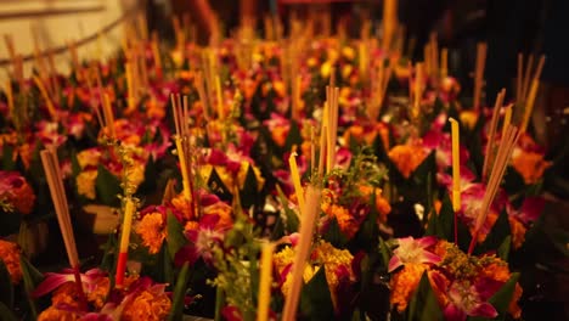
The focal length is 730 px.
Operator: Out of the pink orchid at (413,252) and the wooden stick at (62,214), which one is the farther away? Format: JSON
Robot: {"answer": "pink orchid"}
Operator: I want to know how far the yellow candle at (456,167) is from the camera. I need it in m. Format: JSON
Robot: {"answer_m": 0.937}
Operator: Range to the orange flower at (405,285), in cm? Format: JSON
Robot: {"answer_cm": 90.4}
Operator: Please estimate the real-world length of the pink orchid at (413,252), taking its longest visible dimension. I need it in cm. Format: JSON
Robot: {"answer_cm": 6.5}
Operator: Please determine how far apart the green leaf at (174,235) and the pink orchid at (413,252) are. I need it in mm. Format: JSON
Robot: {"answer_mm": 322}
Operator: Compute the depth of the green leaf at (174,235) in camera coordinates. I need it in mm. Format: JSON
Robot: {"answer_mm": 991}
